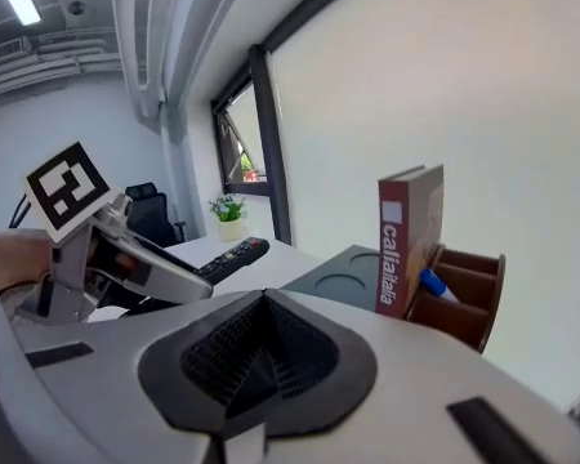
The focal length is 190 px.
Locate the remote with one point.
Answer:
(231, 253)

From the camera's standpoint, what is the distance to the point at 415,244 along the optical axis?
194mm

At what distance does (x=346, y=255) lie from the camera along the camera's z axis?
1.333 feet

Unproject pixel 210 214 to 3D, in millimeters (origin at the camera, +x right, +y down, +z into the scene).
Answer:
(-747, -151, 1756)

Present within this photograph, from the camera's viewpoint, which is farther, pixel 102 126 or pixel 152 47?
pixel 102 126

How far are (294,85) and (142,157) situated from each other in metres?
2.26

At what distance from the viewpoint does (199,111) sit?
146.2 cm

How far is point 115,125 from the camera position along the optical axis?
1.67m

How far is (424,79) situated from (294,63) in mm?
645

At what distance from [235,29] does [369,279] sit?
1.17 m

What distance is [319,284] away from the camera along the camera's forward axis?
337 millimetres

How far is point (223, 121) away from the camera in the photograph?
5.141 ft

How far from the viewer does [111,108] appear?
1.57 meters

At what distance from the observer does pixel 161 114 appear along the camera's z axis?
1.67 metres

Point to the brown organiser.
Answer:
(467, 288)

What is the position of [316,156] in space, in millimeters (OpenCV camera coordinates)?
(133, -357, 893)

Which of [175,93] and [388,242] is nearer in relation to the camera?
[388,242]

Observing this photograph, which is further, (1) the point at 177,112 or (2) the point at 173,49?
(1) the point at 177,112

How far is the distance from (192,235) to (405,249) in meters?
2.43
